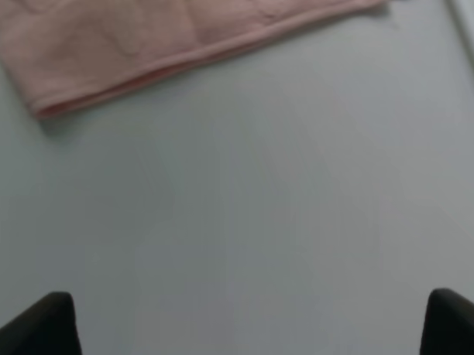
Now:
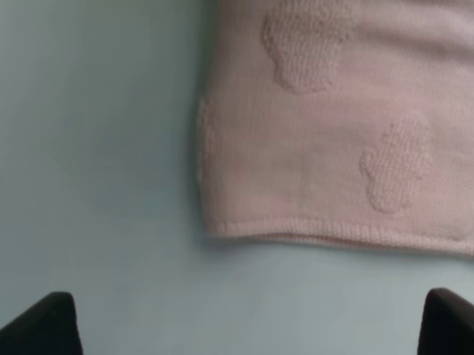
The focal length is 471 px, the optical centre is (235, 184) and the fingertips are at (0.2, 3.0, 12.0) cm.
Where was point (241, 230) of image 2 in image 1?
[47, 102]
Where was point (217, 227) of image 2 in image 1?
[31, 107]
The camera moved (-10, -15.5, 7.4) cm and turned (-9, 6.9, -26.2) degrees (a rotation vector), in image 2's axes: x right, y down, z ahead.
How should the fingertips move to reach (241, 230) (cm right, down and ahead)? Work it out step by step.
In image 1: (47, 102)
Lens distortion: small
With the camera's turn undone = (47, 102) rotated by (9, -6.9, 26.2) degrees = (48, -80)
Shift in y = -80 - 230 = -310 px
Pixels from centre = -80 - 184 = -264 px
Depth = (focal length × move down - pixels from centre × move ahead) / shift = (471 × (-15.5) - (-264) × 7.4) / (-310) = (-7300.5 - (-1953.6)) / (-310) = -5346.9 / (-310) = 17.2 cm
Right of the camera = (x - centre x) × depth / focal length = (241 - 235) × 17.2 / 471 = 0.2 cm
Down from the camera = (y - centre y) × depth / focal length = (230 - 184) × 17.2 / 471 = 1.7 cm
Offset = (right, down, depth) - fingertips = (0.2, 1.7, 17.2) - (0.2, 3.0, 12.0) = (0.0, -1.3, 5.2) cm
Between the fingers? no
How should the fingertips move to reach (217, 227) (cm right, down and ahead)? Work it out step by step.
In image 1: (31, 107)
Lens distortion: small
With the camera's turn undone = (31, 107) rotated by (9, -6.9, 26.2) degrees = (28, -83)
Shift in y = -83 - 227 = -310 px
Pixels from centre = -83 - 184 = -267 px
Depth = (focal length × move down - pixels from centre × move ahead) / shift = (471 × (-15.5) - (-267) × 7.4) / (-310) = (-7300.5 - (-1975.8)) / (-310) = -5324.7 / (-310) = 17.2 cm
Right of the camera = (x - centre x) × depth / focal length = (217 - 235) × 17.2 / 471 = -0.7 cm
Down from the camera = (y - centre y) × depth / focal length = (227 - 184) × 17.2 / 471 = 1.6 cm
Offset = (right, down, depth) - fingertips = (-0.7, 1.6, 17.2) - (0.2, 3.0, 12.0) = (-0.9, -1.4, 5.2) cm
Between the fingers? no
